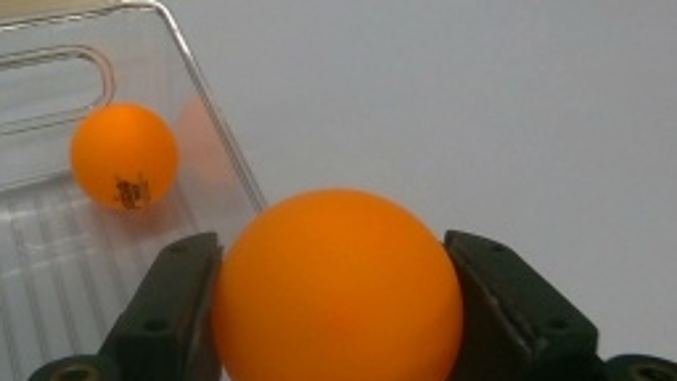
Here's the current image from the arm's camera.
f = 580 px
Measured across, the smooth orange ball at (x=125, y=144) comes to 39 mm.
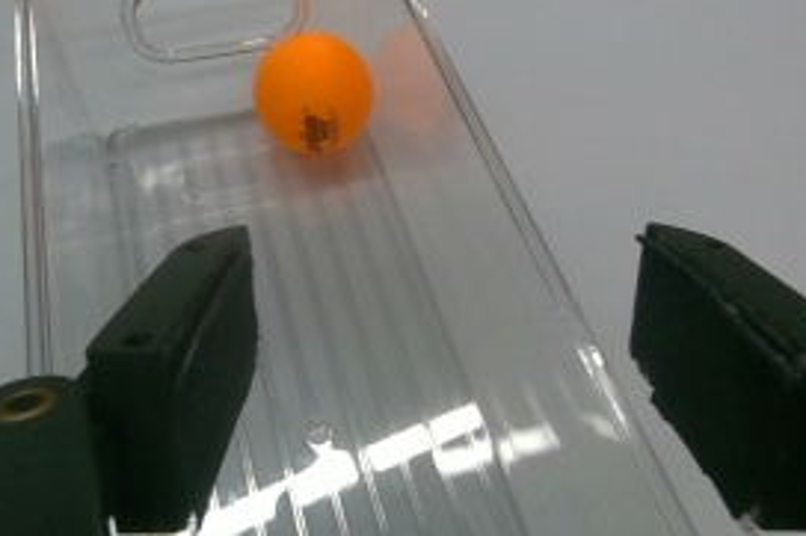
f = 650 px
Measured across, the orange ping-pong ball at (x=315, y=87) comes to 39 mm.
